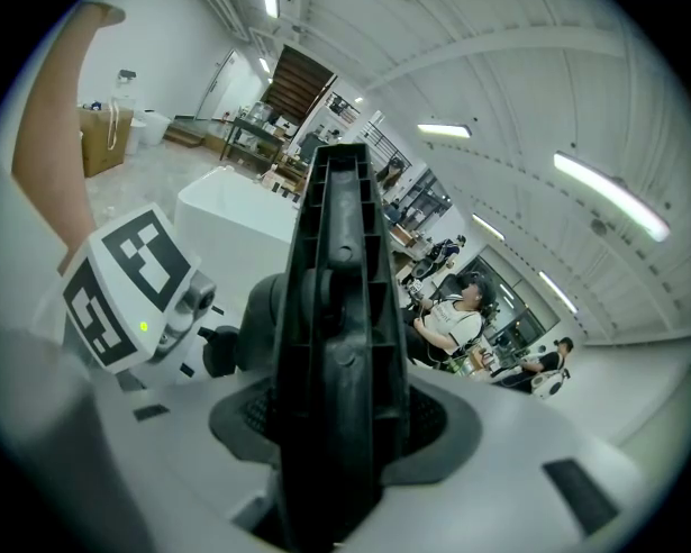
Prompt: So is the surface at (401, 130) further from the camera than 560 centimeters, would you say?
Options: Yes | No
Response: No

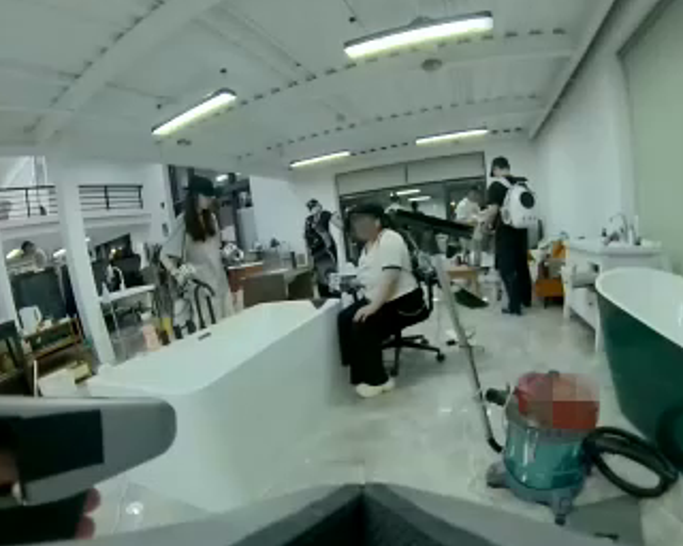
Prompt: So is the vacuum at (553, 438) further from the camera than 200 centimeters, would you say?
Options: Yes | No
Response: No

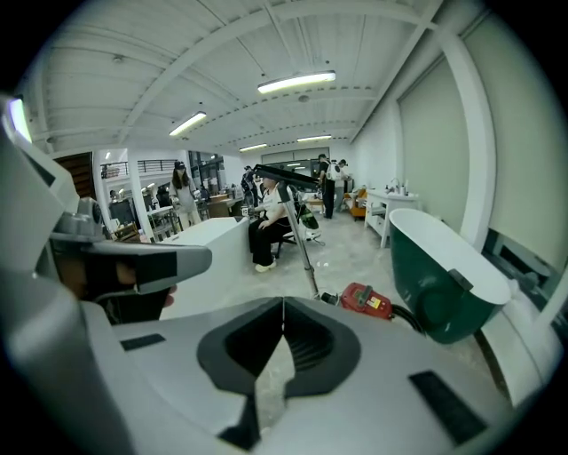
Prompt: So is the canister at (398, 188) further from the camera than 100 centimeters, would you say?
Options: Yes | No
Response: Yes

